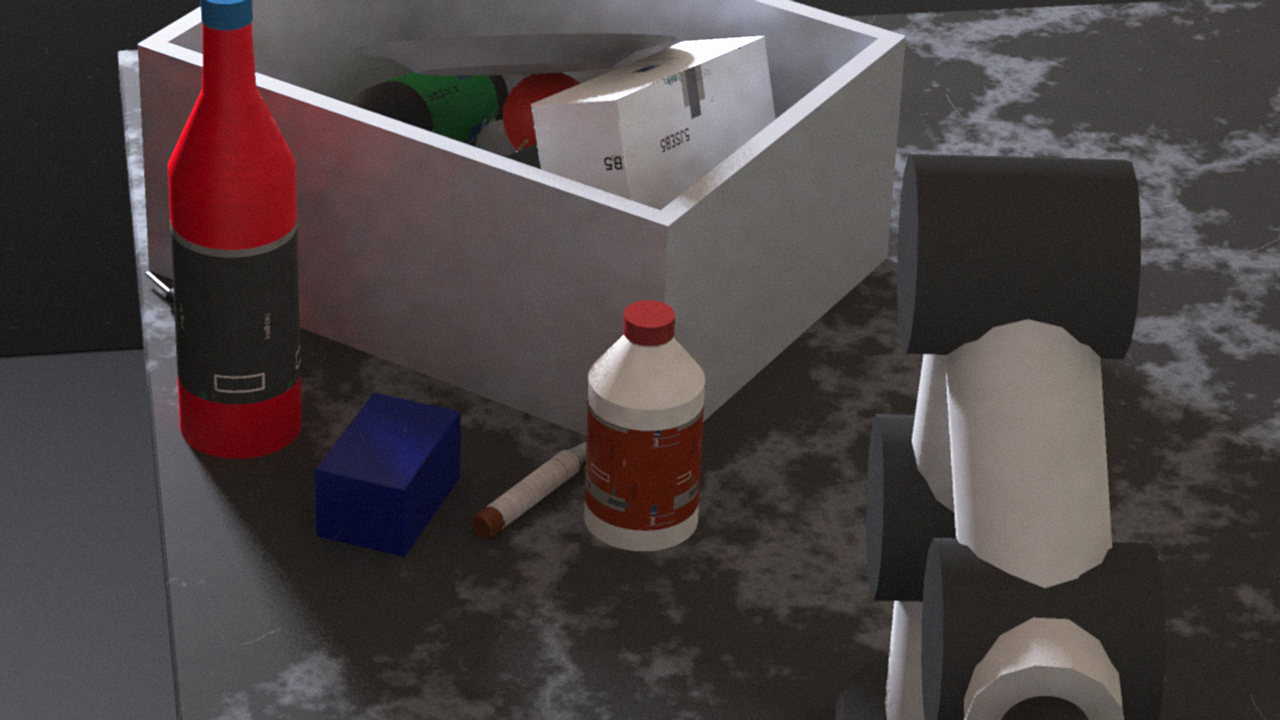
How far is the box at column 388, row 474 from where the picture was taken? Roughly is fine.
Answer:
7 feet
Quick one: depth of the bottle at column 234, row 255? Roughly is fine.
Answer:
7 feet
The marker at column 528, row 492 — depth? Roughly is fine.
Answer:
7 feet
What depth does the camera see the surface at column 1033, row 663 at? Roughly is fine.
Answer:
5 feet
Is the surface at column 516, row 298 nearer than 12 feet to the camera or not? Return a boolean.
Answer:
true
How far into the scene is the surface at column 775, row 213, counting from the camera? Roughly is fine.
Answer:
7 feet
